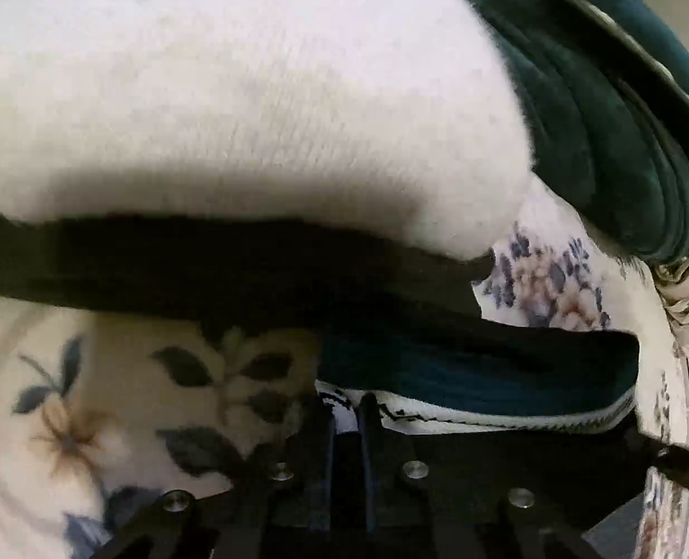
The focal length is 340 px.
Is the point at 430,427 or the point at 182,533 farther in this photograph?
the point at 430,427

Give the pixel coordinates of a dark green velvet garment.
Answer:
[618, 120]

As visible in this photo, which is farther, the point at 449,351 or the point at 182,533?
the point at 449,351

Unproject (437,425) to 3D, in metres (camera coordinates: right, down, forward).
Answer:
(0.039, 0.060, 0.129)

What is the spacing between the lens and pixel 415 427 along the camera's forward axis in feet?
0.420

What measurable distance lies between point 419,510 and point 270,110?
9.7 cm

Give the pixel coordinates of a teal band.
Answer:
(479, 375)

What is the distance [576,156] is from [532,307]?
186mm

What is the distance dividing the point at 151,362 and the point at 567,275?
29.2 cm

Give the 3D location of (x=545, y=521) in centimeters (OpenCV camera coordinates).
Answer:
(4.5, 5.2, 5.1)

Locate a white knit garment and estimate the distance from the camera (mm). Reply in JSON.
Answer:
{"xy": [206, 102], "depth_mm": 65}

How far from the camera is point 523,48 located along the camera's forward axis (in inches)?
10.12

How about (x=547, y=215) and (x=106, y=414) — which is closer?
(x=106, y=414)

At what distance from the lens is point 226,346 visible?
12.0 cm

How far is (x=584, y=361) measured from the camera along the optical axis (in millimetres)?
127

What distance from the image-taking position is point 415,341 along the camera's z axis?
132 millimetres

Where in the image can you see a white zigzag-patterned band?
[451,417]

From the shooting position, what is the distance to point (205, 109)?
0.066m

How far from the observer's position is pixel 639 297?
1.135 feet

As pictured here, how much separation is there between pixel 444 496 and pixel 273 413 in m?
0.072

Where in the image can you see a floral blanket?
(59, 437)

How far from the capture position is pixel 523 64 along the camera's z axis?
0.256 metres
